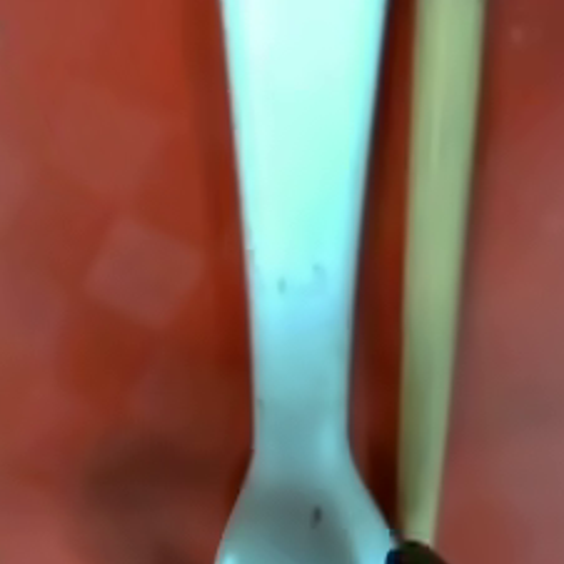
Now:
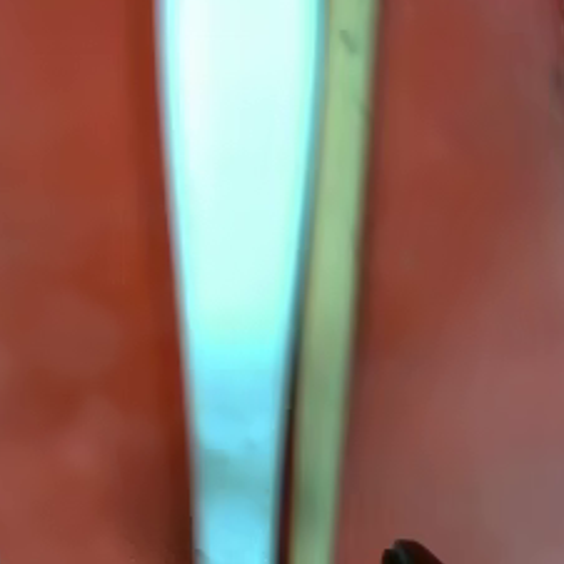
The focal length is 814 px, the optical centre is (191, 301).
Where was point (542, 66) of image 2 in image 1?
out of view
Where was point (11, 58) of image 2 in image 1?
out of view
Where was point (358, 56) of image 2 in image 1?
out of view
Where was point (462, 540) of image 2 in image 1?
out of view
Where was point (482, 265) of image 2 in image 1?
out of view
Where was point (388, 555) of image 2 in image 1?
on the gripper
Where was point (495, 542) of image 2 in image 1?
out of view
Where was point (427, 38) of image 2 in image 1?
out of view
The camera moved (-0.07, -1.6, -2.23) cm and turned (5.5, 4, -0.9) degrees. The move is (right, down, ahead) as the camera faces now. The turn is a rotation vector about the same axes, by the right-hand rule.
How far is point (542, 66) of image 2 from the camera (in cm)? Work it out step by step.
In image 1: out of view, so can't triangulate
Depth ≈ 12.1 cm
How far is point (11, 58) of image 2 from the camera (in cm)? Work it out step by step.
In image 1: out of view, so can't triangulate
Depth ≈ 11.6 cm
